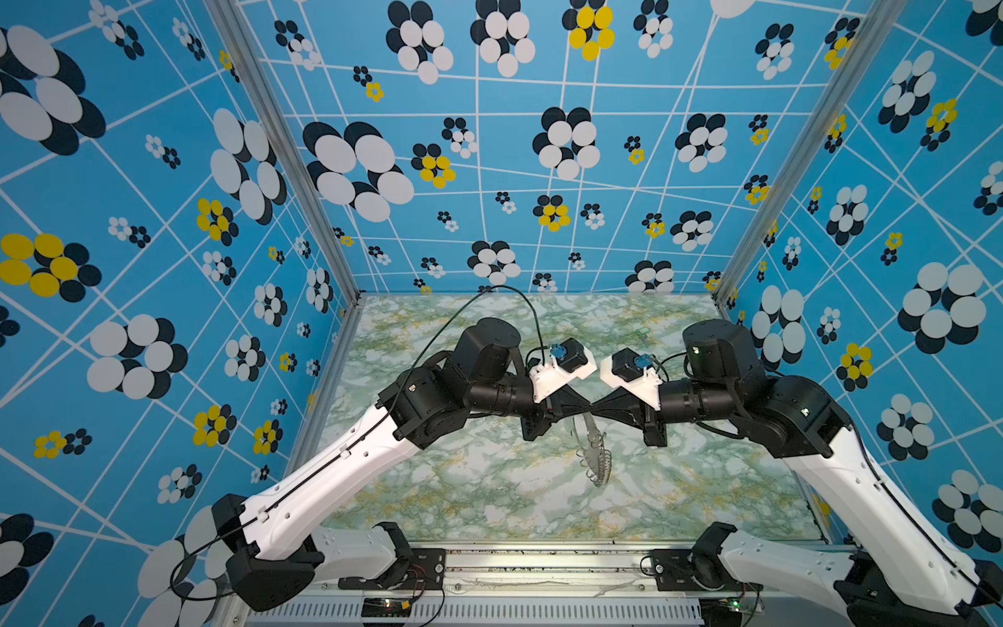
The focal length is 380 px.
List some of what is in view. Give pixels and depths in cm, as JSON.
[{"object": "aluminium base rail", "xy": [572, 587], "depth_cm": 73.4}]
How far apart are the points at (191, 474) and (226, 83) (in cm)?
71.4
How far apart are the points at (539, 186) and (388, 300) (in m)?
0.59
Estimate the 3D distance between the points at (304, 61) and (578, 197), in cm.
66.6
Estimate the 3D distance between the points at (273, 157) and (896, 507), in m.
1.19
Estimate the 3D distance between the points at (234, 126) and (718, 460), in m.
1.25
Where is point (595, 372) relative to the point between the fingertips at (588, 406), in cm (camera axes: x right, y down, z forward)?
-0.7, -6.0, -8.5
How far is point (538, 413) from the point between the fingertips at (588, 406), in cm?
10.8
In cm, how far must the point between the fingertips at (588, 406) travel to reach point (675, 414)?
12.2
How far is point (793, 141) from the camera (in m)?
0.89
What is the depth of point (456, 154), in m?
0.93
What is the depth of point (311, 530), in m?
0.41
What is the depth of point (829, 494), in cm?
41.1
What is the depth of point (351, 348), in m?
1.10
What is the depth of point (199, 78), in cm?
66.3
